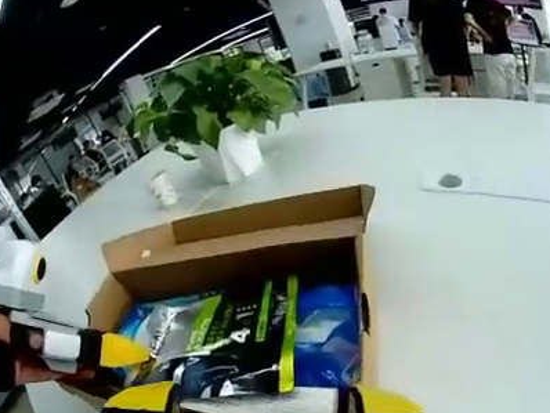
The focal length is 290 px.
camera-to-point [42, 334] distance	16 cm
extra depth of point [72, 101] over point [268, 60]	421 cm
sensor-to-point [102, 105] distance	526 cm
